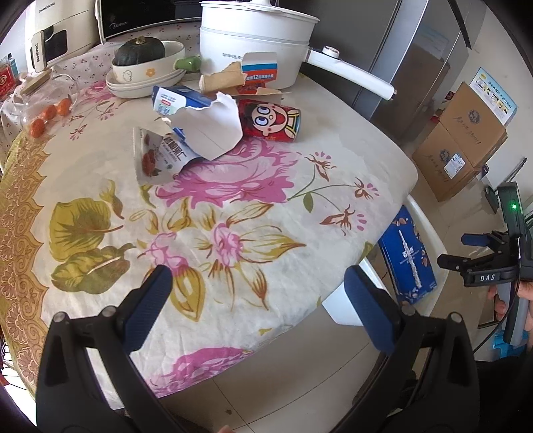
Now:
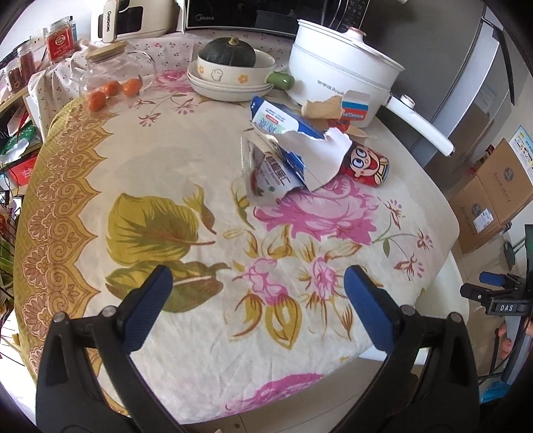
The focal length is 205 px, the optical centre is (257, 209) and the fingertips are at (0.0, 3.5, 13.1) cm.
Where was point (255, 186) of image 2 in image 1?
[150, 168]
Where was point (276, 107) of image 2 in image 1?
[169, 90]
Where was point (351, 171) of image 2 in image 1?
[257, 131]
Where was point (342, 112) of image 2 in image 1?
[245, 76]
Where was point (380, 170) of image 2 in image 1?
[290, 122]
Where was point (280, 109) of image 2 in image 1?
[172, 91]
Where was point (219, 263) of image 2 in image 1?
[126, 244]
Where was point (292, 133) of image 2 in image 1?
[181, 110]
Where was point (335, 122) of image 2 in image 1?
[240, 88]
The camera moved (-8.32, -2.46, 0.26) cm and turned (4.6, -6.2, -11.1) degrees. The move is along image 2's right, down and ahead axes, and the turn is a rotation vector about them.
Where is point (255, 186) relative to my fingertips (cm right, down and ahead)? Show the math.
Match in image 1: (150, 168)
Lens distortion: too large to triangulate
Depth by eye ≈ 21.4 cm
Right of the camera = (x − centre x) × depth ÷ focal length = (255 − 257) × 21.4 ÷ 205 = -0.2 cm
Down from the camera = (y − centre y) × depth ÷ focal length = (186 − 209) × 21.4 ÷ 205 = -2.4 cm
Offset = (right, down, depth) − fingertips = (-0.2, -2.4, 21.4) − (0.0, 3.5, 13.1) = (-0.2, -5.9, 8.3) cm
Between the fingers? no
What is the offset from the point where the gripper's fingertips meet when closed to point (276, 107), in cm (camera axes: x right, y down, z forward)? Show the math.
Match in image 1: (169, 90)
Lens distortion: too large to triangulate
Depth by eye ≈ 23.2 cm
Right of the camera ≈ 2.4 cm
Down from the camera ≈ -12.7 cm
Offset = (right, down, depth) − fingertips = (2.4, -12.7, 23.2) − (0.0, 3.5, 13.1) = (2.4, -16.2, 10.1) cm
Between the fingers? no
